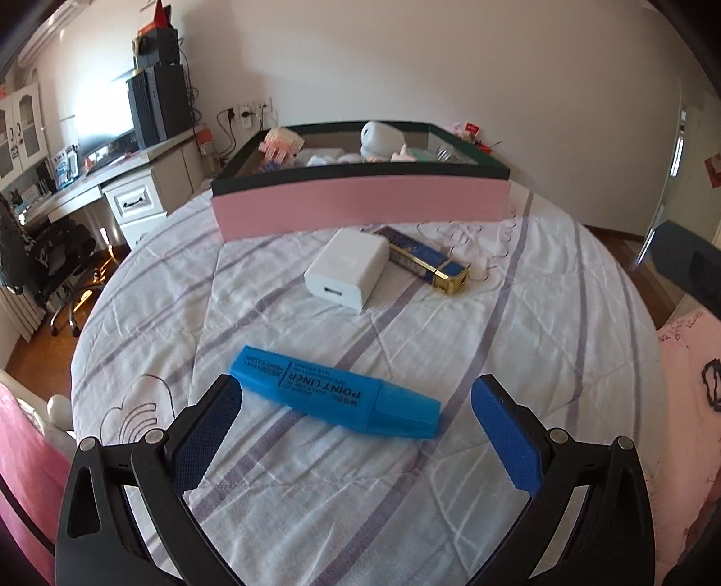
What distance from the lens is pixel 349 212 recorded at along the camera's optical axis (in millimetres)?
234

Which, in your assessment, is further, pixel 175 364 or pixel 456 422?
pixel 175 364

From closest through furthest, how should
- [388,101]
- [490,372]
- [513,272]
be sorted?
[490,372], [513,272], [388,101]

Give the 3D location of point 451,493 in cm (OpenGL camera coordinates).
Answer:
(4.1, -8.2, -8.9)

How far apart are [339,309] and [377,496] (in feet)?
0.358

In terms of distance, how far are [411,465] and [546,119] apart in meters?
1.874

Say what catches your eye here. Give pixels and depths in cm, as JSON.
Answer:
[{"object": "round table", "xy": [541, 343], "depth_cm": 14.2}, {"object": "white charger block", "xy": [347, 268], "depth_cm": 16.8}, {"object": "blue-and-gold rectangular case", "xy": [424, 259], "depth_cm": 18.5}, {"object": "blue highlighter", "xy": [336, 395], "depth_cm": 11.5}]

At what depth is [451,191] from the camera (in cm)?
22.8

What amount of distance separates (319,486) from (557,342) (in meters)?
0.159

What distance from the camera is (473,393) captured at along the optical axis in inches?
4.11

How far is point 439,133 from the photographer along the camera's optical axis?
35.2cm

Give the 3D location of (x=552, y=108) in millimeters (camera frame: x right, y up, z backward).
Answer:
(1186, 1121, -1038)

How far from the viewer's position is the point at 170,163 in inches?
33.40

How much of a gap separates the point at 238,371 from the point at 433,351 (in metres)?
0.103

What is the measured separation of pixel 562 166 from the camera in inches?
51.03

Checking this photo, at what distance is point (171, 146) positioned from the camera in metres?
0.824

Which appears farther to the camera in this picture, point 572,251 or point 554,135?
point 554,135

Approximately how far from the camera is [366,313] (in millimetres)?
168
